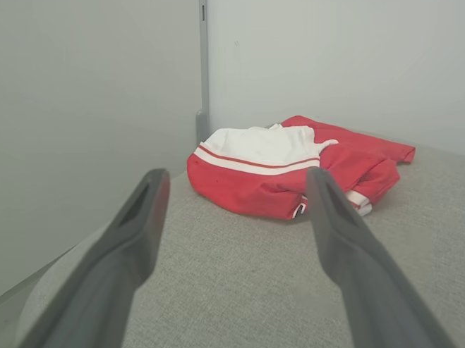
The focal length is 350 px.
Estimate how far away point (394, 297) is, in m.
0.063
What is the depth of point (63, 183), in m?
0.708
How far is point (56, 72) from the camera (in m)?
0.630
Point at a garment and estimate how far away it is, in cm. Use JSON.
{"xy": [249, 164], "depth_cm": 38.7}
